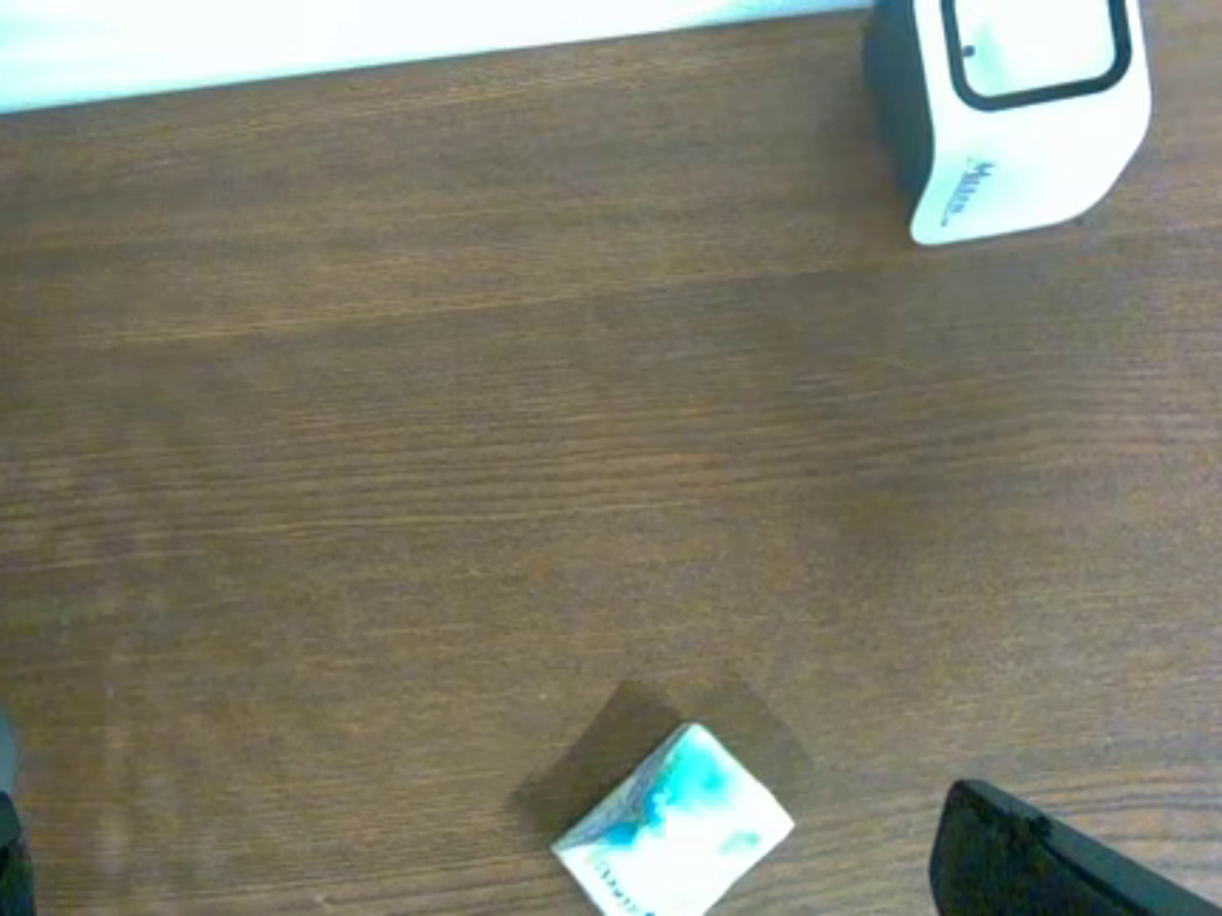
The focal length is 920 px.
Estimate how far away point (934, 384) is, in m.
0.413
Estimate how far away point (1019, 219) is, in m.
0.421
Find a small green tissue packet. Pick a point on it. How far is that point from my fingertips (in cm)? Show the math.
Where the fingertips would meet: pixel (478, 839), depth ≈ 9.5 cm
Small green tissue packet: pixel (690, 820), depth ≈ 33.5 cm
Forward = object depth - fingertip depth = 33.5 - 9.5 = 24.0 cm
Right of the fingertips ≈ 7.5 cm
Down from the fingertips ≈ 7.8 cm
Total distance = sqrt(forward^2 + right^2 + down^2) = sqrt(24.0^2 + 7.5^2 + 7.8^2) = 26.3 cm
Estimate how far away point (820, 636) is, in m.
0.384
